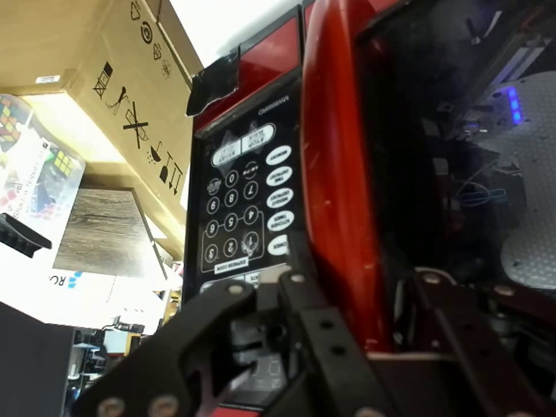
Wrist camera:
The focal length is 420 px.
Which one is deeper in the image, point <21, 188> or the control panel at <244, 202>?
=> Point <21, 188>
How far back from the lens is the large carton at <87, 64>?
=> Approx. 768 millimeters
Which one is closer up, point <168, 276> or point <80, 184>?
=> Point <80, 184>
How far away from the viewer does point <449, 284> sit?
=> Approx. 126 millimeters
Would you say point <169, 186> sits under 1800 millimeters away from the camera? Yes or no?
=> Yes
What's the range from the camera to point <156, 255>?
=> Approx. 1001 millimeters
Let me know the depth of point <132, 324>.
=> Approx. 1211 millimeters
